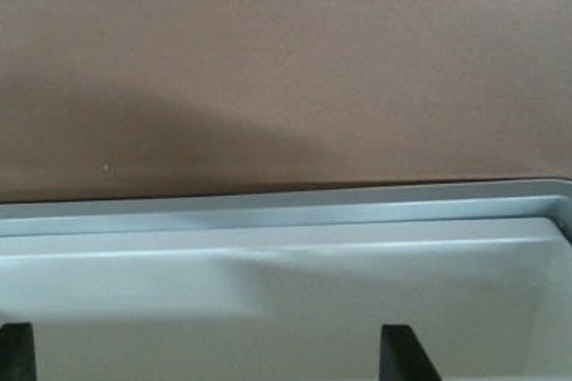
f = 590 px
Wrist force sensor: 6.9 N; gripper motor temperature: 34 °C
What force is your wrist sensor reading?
6.9 N
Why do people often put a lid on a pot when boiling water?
A lid traps heat and steam, so the water boils faster and uses less energy.
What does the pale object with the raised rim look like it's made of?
Probably smooth plastic
How far away is the spot at column 211, row 290 from the hand's fingertips? (in mm)
45 millimetres.
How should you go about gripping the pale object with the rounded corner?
Line up one finger on each side of its raised rim and close gently so it doesn't slip or get scratched.
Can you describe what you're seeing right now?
I see a close-up of a pale grey, tray-like object with a raised rim and a rounded corner, against a plain brown surface, with two dark gripper fingertips at the bottom edge.
